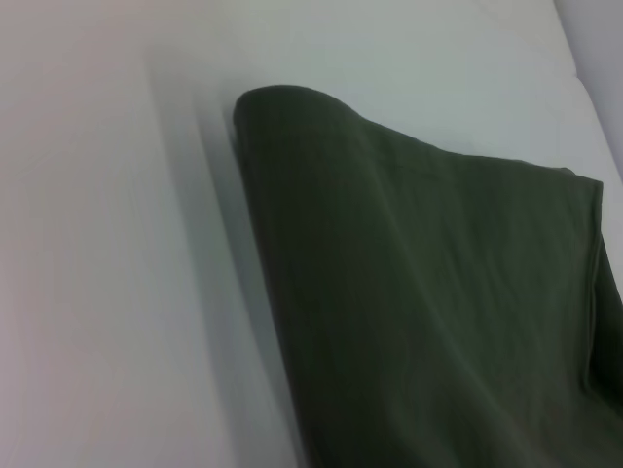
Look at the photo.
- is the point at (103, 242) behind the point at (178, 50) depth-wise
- no
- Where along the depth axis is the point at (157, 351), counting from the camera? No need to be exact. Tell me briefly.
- That's 168 millimeters.
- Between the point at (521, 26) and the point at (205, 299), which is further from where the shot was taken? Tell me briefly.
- I think the point at (521, 26).
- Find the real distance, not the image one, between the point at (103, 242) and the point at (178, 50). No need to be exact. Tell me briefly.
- I'd say 86 millimeters.
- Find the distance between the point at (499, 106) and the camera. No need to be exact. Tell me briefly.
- 464 millimeters or so.
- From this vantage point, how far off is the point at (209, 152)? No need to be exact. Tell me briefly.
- I'd estimate 210 millimeters.
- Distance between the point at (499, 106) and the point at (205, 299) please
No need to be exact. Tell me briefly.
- Best guess: 353 millimeters.
